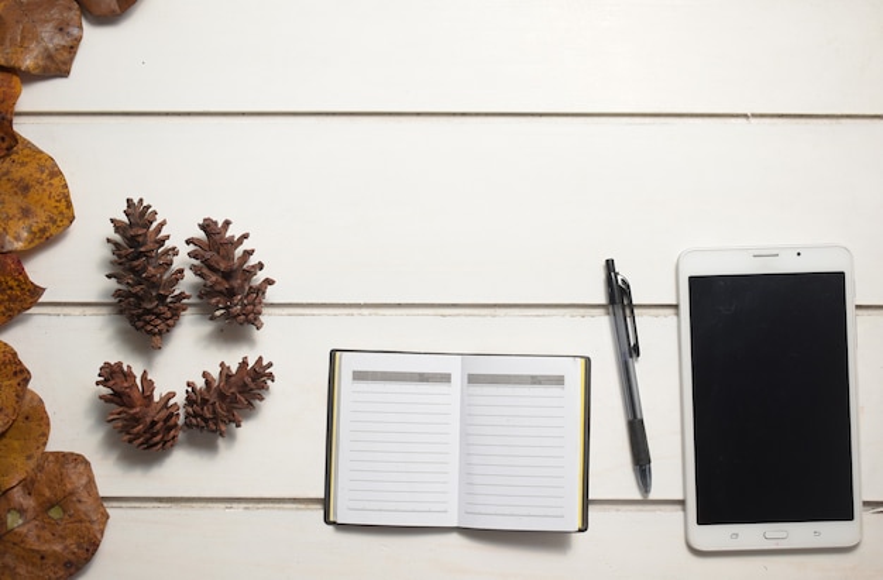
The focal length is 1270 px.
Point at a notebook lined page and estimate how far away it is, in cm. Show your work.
Position in the image: (398, 440)
Opposite edges: (395, 524), (401, 357)
Span in pixels = √((401 − 395)² + (524 − 357)²) = 167 px
True span ≈ 10.3 cm
Depth = focal length × true span ÷ span in pixels = 1270 × 10.3 ÷ 167 = 78.3 cm
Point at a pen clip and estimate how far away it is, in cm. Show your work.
Position in the image: (629, 315)
Opposite edges: (621, 274), (636, 357)
Span in pixels = √((636 − 621)² + (357 − 274)²) = 84 px
True span ≈ 5.3 cm
Depth = focal length × true span ÷ span in pixels = 1270 × 5.3 ÷ 84 = 80.1 cm
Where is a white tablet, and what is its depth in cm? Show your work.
Position in the image: (770, 398)
Opposite edges: (762, 249), (776, 548)
Span in pixels = √((776 − 762)² + (548 − 249)²) = 299 px
True span ≈ 18.5 cm
Depth = focal length × true span ÷ span in pixels = 1270 × 18.5 ÷ 299 = 78.6 cm
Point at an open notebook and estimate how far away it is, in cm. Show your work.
Position in the image: (457, 440)
Opposite edges: (327, 438), (587, 443)
Span in pixels = √((587 − 327)² + (443 − 438)²) = 260 px
True span ≈ 16.1 cm
Depth = focal length × true span ÷ span in pixels = 1270 × 16.1 ÷ 260 = 78.6 cm
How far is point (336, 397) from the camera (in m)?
0.792
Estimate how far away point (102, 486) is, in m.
0.792
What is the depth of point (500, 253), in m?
0.795
